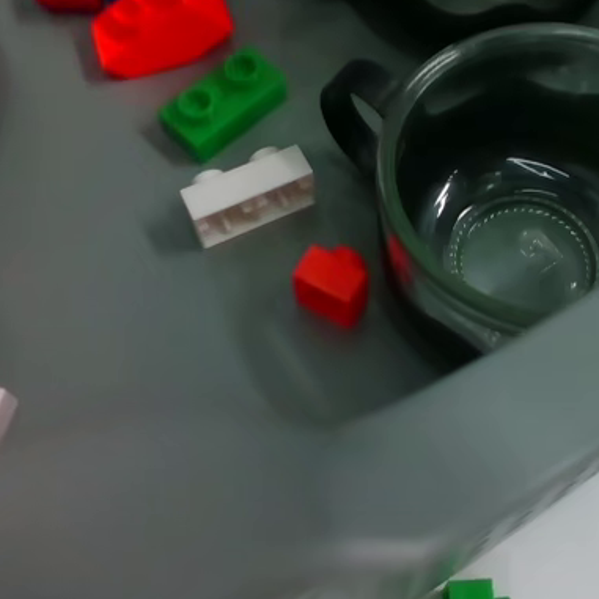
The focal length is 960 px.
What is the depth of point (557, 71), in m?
0.224
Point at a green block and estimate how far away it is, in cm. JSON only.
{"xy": [224, 102], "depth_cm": 25.4}
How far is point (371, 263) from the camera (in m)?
0.246
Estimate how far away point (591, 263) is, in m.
0.243
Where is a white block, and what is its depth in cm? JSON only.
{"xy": [249, 194], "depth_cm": 23.8}
